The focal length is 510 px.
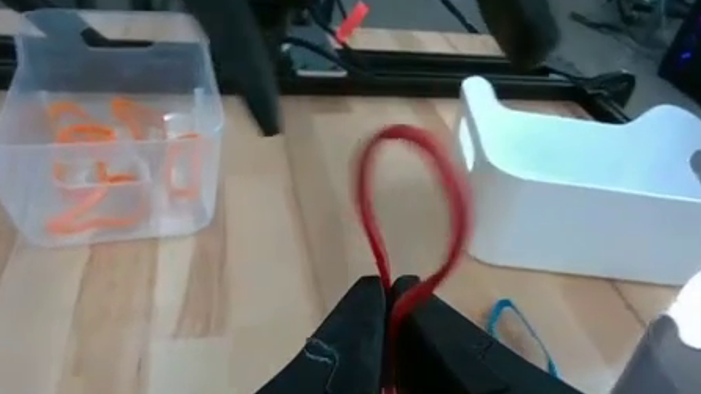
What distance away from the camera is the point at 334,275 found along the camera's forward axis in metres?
0.335

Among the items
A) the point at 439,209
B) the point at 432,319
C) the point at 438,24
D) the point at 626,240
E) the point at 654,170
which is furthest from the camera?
the point at 438,24

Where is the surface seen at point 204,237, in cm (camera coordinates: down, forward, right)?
(2.8, 34.4, -9.9)

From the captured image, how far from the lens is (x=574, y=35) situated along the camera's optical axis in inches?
135.89

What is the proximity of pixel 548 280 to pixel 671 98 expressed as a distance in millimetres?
3051

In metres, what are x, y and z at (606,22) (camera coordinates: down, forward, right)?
(-1.233, 3.658, 1.814)

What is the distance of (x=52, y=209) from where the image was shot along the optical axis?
30.3 cm

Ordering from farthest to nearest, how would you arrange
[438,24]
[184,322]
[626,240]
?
1. [438,24]
2. [626,240]
3. [184,322]

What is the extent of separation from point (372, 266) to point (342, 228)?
4.1 centimetres

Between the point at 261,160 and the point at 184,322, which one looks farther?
the point at 261,160

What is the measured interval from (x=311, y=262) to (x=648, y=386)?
0.662ft

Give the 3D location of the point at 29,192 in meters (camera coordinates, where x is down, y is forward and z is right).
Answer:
(-0.003, 0.291, -0.185)

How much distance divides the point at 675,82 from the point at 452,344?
3565mm

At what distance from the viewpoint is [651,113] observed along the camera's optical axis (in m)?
0.428

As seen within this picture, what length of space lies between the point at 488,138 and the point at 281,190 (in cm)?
15.9

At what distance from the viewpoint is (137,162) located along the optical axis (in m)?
0.294

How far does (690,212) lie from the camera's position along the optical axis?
12.77 inches

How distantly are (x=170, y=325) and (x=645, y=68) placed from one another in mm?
3547

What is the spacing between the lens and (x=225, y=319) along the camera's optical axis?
29.5 cm

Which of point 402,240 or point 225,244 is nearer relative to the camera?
point 225,244

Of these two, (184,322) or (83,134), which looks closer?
(184,322)

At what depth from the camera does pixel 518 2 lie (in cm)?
9.1

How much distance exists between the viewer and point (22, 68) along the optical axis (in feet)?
1.256
